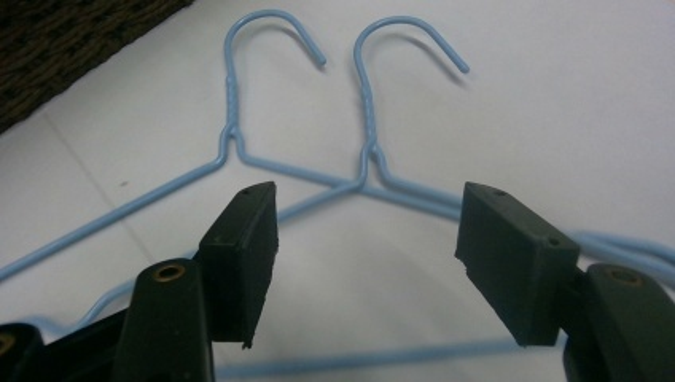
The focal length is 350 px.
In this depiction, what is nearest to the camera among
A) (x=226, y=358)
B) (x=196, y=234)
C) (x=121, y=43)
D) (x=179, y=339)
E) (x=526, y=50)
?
(x=179, y=339)

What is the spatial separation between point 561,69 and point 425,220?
11.6 centimetres

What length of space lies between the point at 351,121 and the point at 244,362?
12.6 cm

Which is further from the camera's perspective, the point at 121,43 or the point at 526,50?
the point at 121,43

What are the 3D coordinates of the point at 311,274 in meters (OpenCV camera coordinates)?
(-0.012, 0.038, 0.157)

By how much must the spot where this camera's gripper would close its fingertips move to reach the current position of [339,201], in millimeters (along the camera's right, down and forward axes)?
(-7, -1, 57)

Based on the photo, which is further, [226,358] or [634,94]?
[634,94]

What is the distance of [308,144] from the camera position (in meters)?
0.184

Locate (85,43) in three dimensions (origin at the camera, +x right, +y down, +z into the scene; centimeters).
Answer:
(-15.3, -8.9, 20.8)

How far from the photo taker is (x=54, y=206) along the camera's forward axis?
184 mm

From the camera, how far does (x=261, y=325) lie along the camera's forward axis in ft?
0.493

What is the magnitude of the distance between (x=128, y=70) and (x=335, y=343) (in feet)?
0.674

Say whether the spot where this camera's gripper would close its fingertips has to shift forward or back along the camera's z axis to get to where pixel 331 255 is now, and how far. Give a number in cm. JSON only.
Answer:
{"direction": "forward", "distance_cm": 4.7}

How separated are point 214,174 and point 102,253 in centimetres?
6.7

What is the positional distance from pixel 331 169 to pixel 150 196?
0.095 meters

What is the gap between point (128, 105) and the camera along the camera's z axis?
0.207m

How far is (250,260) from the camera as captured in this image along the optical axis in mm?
74

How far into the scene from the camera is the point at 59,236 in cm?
17.7

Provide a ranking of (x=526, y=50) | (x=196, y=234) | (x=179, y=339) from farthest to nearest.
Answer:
(x=526, y=50) → (x=196, y=234) → (x=179, y=339)

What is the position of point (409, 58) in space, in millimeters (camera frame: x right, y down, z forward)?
(42, -76, 199)

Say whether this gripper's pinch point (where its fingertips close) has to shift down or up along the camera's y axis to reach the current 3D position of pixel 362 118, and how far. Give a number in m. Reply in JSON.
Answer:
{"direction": "up", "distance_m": 0.045}

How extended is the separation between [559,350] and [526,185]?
7.1 cm

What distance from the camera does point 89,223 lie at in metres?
0.175

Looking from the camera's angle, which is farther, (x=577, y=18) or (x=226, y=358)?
(x=577, y=18)

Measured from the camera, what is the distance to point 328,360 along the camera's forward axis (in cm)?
14.2

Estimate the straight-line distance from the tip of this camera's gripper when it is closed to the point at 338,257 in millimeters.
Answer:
53

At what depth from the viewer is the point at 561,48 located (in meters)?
0.192
